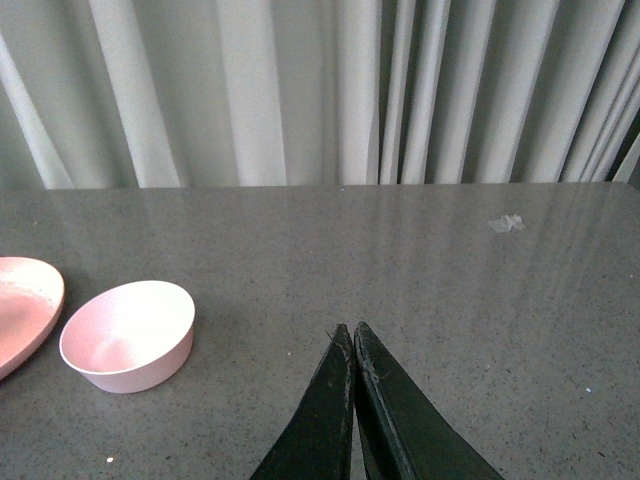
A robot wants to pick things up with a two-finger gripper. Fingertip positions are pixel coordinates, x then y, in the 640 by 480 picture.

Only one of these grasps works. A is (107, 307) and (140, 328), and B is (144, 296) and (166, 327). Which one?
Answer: A

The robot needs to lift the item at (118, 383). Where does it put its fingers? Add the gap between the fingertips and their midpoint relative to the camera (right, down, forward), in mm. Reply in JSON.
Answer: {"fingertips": [[48, 384], [111, 358]], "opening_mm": 54, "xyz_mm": [-223, 118, 368]}

